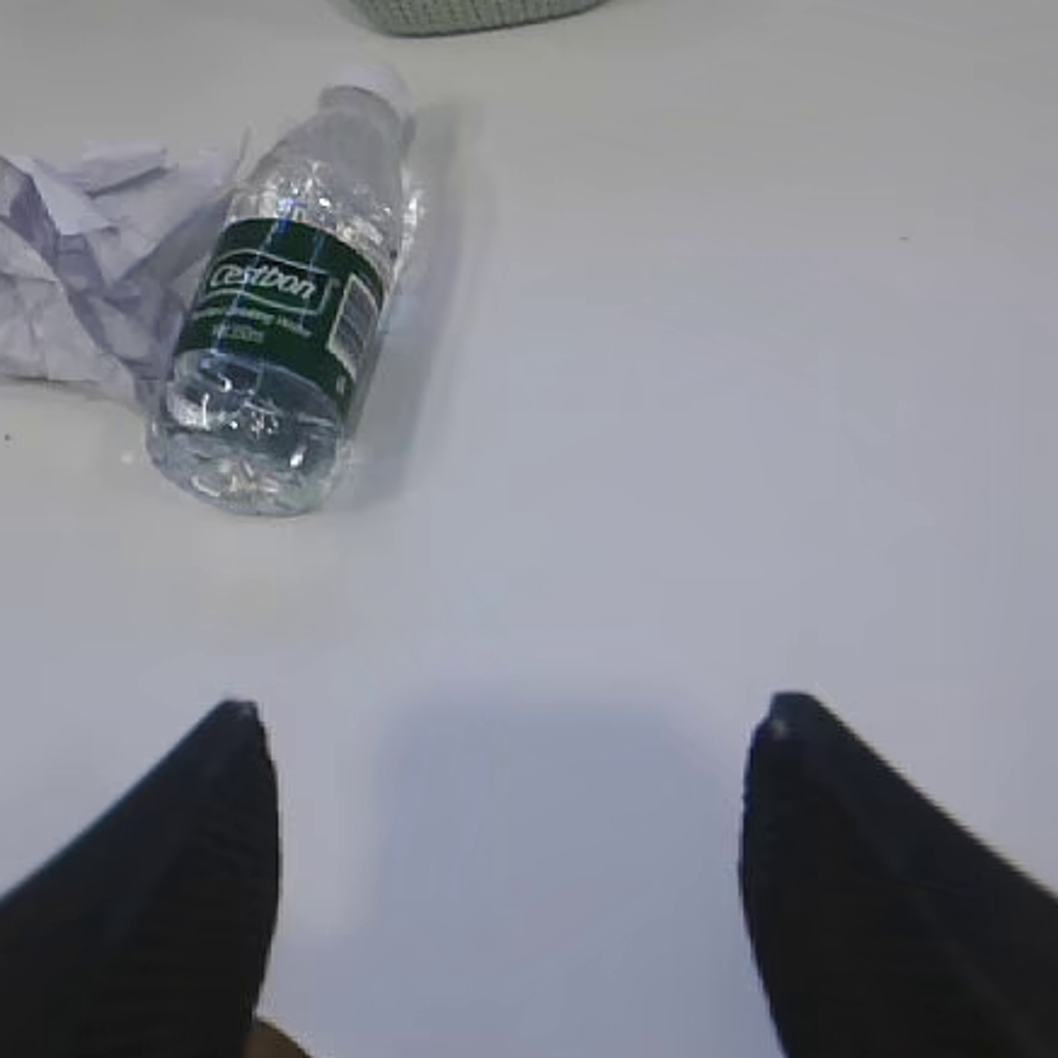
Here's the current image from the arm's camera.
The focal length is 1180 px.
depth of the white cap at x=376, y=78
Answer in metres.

It's roughly 0.442m from the lens.

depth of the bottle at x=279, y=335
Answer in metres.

It's roughly 0.369m from the lens.

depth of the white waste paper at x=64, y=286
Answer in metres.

It's roughly 0.382m from the lens.

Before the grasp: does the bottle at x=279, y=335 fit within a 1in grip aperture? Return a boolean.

False

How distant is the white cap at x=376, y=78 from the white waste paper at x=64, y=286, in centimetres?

The distance is about 14.1cm.

